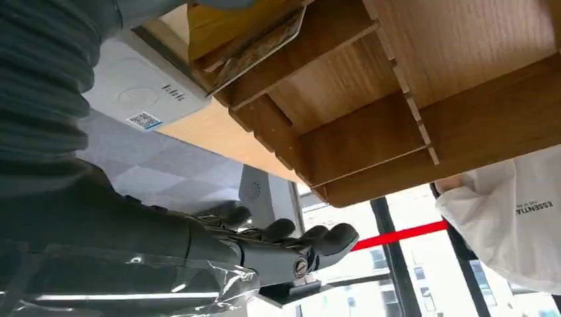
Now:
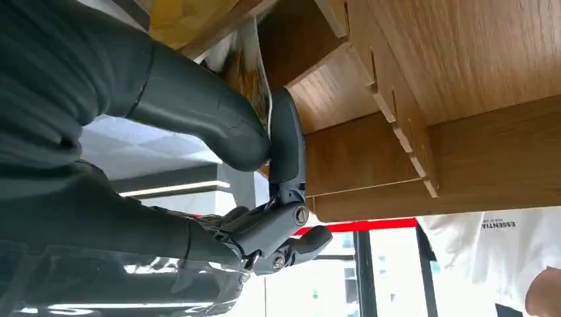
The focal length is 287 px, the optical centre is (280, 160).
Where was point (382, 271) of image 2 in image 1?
[425, 289]
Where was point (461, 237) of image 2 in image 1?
[497, 227]
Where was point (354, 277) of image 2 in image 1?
[395, 301]
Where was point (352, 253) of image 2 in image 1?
[387, 272]
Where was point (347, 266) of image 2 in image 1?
[385, 289]
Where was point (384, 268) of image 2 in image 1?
[426, 285]
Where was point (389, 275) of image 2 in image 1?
[431, 290]
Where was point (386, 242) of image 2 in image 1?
[421, 255]
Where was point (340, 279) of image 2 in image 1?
[380, 304]
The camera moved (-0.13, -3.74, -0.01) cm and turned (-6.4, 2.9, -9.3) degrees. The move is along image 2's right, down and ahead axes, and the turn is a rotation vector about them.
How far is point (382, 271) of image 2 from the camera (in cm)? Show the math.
In image 1: (425, 289)
Lens distortion: small
Without the rotation = (425, 289) rotated by (6.4, -2.9, 9.3) degrees = (383, 269)
Shift in y = 269 - 271 = -2 px, too small to triangulate
Depth by eye ≈ 316.5 cm
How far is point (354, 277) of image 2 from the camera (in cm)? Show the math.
In image 1: (395, 301)
Lens distortion: small
Without the rotation = (395, 301) rotated by (6.4, -2.9, 9.3) degrees = (353, 276)
Shift in x = 353 - 354 = -1 px, too small to triangulate
Depth by eye ≈ 330.7 cm
